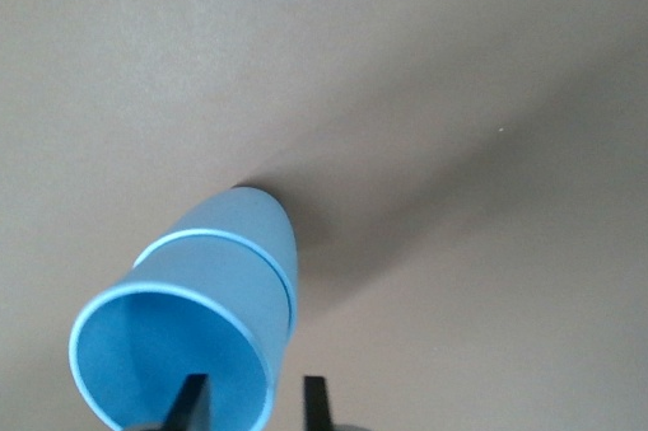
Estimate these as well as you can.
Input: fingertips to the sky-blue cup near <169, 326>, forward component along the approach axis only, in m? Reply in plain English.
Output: The forward distance from the fingertips along the gripper's axis to the sky-blue cup near <169, 326> is 0.086m.
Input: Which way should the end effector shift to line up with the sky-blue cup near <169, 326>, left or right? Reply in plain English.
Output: The lateral correction needed for the sky-blue cup near <169, 326> is to the left.
